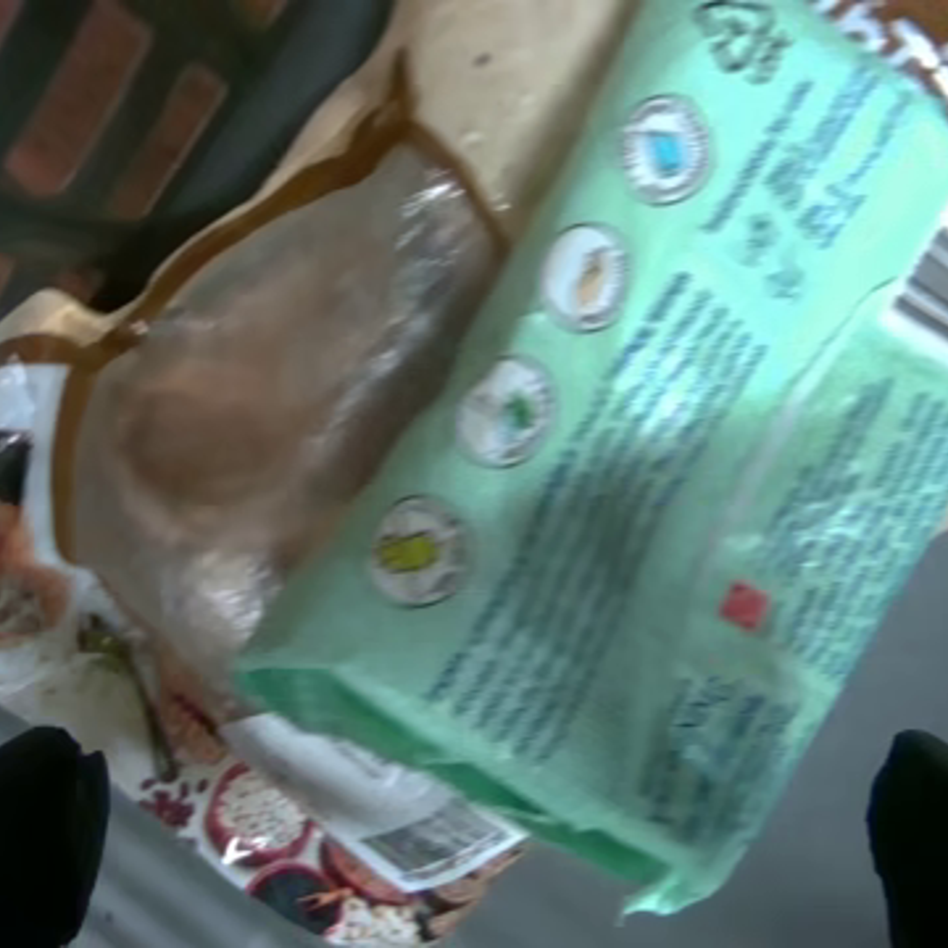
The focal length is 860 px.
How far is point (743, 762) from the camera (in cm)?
11.2
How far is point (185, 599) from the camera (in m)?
0.129
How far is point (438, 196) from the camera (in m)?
0.122
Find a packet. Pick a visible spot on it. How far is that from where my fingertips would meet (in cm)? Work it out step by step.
Where the fingertips would meet: at (449, 779), depth ≈ 9.5 cm
Packet: at (580, 614), depth ≈ 10.4 cm
Ahead = object depth - fingertip depth = 10.4 - 9.5 = 0.9 cm
Right of the fingertips ≈ 1.6 cm
Down from the fingertips ≈ -1.7 cm
Straight-line distance = √(ahead² + right² + down²) = √(0.9² + 1.6² + (-1.7)²) = 2.5 cm
